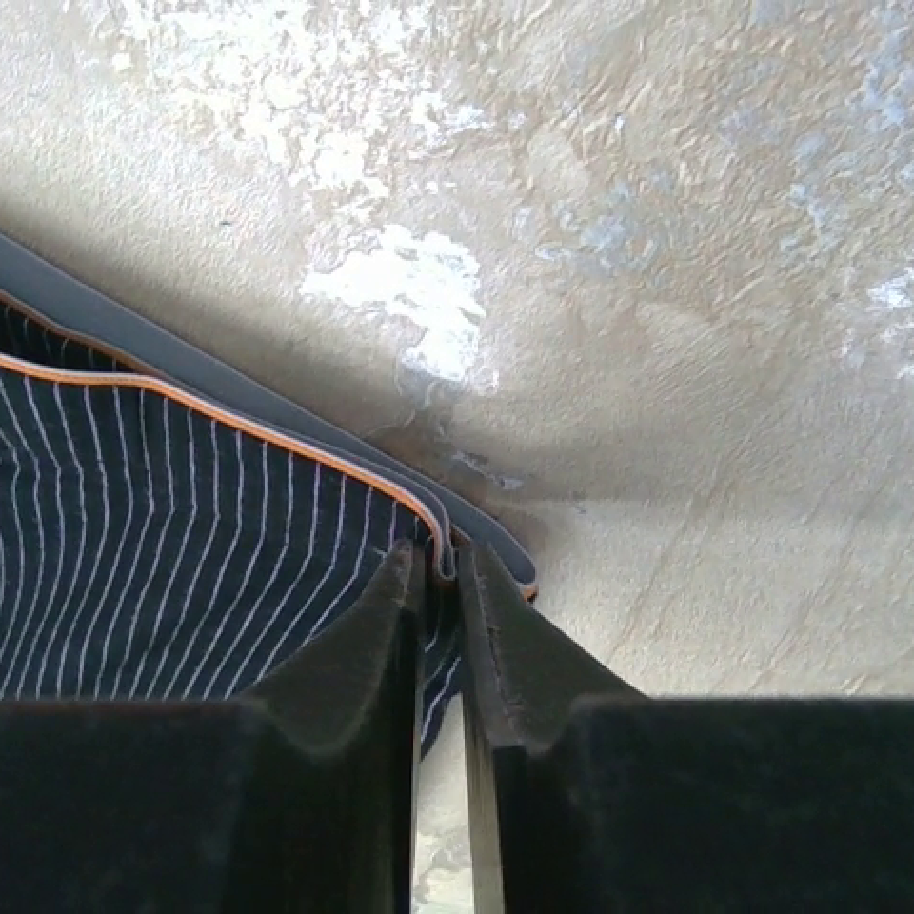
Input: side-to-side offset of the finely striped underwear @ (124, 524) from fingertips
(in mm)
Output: left: 74 mm
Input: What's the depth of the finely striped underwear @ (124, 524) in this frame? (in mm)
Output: around 190 mm
